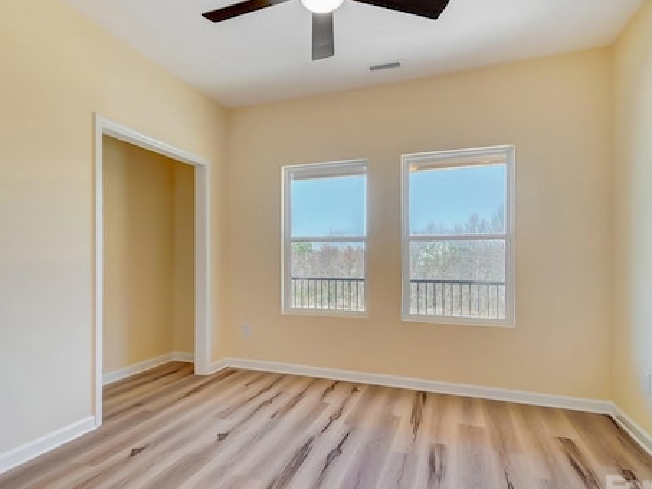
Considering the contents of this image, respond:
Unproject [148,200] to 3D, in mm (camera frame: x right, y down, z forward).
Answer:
(-2000, -491, 4168)

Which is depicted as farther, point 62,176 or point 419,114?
point 419,114

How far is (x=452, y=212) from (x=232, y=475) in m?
2.74

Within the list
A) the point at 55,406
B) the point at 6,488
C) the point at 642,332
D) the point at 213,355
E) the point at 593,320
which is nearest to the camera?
the point at 6,488

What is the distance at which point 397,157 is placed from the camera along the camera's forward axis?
368 cm

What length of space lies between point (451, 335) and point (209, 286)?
7.84ft

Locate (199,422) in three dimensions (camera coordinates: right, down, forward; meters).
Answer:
(-0.94, 1.30, 2.71)

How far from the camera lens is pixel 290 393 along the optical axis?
11.0ft

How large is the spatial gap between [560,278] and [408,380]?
1.53 meters

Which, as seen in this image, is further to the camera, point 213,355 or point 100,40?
point 213,355

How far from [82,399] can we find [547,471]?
115 inches

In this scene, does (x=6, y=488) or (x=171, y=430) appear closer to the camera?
(x=6, y=488)

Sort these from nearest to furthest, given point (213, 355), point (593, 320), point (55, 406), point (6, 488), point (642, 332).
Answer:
point (6, 488) → point (55, 406) → point (642, 332) → point (593, 320) → point (213, 355)

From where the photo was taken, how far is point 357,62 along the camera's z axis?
10.9ft

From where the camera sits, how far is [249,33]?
2829 millimetres

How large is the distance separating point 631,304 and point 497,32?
2.15 meters

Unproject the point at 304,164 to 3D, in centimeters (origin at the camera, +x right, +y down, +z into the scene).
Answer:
(-24, -82, 400)

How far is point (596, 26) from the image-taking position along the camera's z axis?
2.94 m

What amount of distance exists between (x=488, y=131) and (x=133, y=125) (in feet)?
9.66

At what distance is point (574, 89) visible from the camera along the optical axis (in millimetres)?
3271

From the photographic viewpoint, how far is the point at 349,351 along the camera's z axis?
379 cm

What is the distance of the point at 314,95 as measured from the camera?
396cm

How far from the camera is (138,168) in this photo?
404 centimetres
